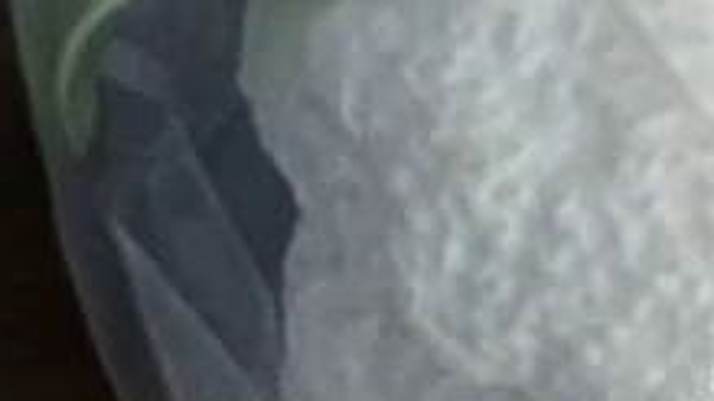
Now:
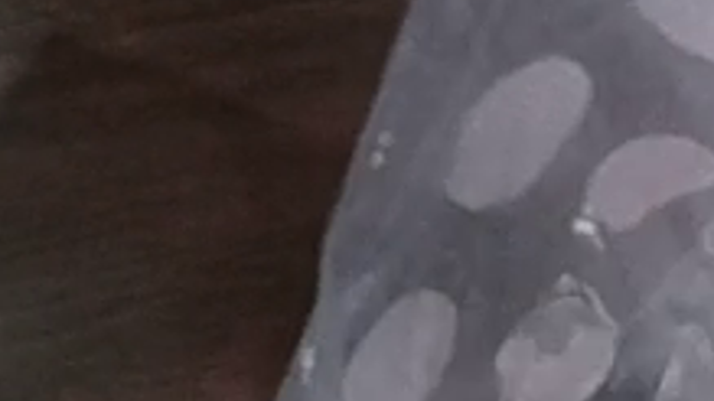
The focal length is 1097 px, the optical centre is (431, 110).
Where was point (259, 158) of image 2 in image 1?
hidden
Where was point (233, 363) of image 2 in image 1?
hidden
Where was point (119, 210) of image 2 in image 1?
hidden
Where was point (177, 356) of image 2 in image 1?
hidden
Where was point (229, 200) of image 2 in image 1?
hidden
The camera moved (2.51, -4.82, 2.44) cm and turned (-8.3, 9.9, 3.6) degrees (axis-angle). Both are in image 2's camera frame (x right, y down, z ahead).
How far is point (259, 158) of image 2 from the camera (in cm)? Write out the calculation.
Same point in image 1: hidden, so can't triangulate
Depth ≈ 17.0 cm
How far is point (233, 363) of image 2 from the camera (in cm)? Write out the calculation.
Same point in image 1: hidden, so can't triangulate
Depth ≈ 16.0 cm
